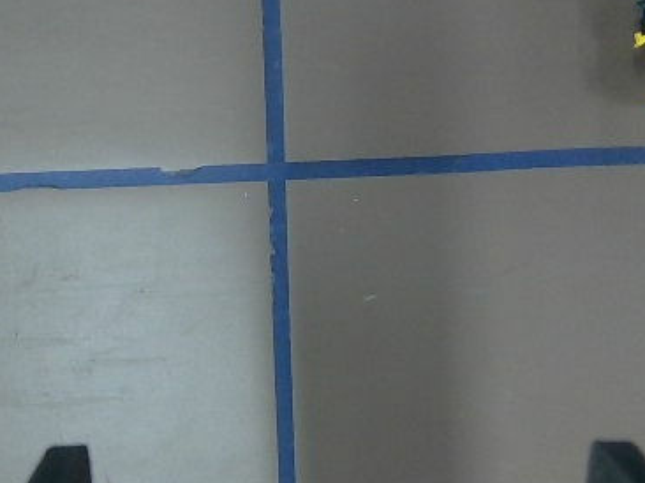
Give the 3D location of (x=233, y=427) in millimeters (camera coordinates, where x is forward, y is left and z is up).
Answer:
(475, 52, -108)

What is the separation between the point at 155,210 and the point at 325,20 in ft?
0.451

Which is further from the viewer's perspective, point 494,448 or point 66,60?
point 494,448

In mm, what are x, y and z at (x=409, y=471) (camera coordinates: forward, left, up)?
(487, -51, -136)

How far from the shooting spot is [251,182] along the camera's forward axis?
0.453m

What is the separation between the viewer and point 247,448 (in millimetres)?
477

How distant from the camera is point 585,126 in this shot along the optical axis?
1.516ft

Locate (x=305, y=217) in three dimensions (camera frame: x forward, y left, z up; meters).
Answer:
(0.458, 0.009, 0.013)

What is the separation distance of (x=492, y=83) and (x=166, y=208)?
190 millimetres

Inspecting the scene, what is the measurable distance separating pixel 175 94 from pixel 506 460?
0.285m

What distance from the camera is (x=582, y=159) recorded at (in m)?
0.465

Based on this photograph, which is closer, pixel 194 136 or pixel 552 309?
pixel 194 136

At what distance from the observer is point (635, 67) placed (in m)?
0.460

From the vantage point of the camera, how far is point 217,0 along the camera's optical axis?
43.7 cm

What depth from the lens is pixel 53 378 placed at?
0.463 meters

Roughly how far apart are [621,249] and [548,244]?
41 mm

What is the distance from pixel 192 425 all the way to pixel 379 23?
0.248m

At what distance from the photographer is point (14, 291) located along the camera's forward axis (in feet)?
1.488

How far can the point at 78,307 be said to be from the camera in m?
0.457

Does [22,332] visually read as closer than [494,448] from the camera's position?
Yes

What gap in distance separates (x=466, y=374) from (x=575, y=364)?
63mm
